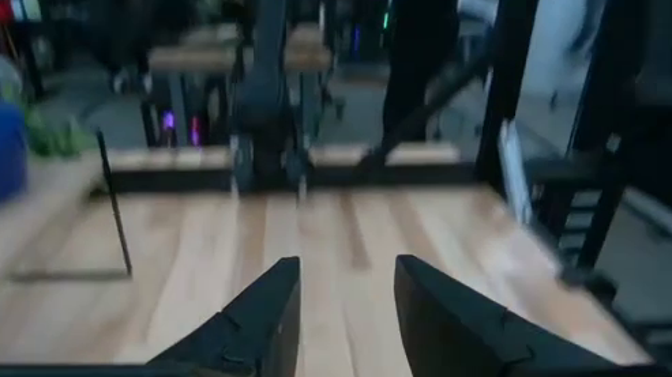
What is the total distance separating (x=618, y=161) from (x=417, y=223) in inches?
15.42

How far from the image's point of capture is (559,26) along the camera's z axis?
3518 millimetres

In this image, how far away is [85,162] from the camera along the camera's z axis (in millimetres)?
440

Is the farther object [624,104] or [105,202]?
[624,104]

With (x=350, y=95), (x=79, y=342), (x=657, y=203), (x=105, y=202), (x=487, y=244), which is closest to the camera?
(x=79, y=342)

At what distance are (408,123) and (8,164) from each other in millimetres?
529

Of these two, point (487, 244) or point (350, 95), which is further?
point (350, 95)

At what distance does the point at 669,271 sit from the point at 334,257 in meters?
2.064

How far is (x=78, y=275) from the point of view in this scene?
502 millimetres

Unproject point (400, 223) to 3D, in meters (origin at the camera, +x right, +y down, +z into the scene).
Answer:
(0.090, 0.051, 0.636)

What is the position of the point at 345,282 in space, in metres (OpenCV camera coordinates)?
(0.010, 0.109, 0.511)

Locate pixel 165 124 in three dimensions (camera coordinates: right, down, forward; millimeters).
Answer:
(-1011, -378, 2569)

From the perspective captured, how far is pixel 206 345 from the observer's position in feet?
0.201

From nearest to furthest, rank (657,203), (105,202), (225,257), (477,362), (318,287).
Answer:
(477,362) → (318,287) → (225,257) → (105,202) → (657,203)

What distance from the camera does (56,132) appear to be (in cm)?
59.0

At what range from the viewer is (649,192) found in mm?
2559

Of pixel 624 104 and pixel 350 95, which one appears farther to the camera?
pixel 350 95

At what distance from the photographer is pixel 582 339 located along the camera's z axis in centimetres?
44.1

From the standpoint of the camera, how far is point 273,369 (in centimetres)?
6.7

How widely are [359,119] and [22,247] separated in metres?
3.121

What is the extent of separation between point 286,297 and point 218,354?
22 mm

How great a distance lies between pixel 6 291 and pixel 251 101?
0.377m

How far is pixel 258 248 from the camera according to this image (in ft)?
1.861
